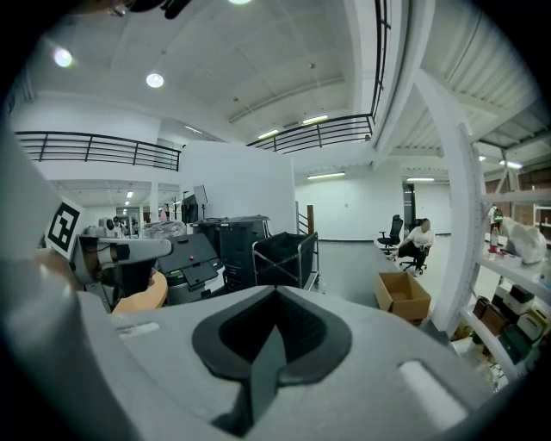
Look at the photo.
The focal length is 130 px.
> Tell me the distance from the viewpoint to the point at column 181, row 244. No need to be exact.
~1.0m
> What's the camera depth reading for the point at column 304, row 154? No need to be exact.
~3.4m
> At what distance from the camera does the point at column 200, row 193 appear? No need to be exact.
~2.4m
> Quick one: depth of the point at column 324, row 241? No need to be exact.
~4.4m
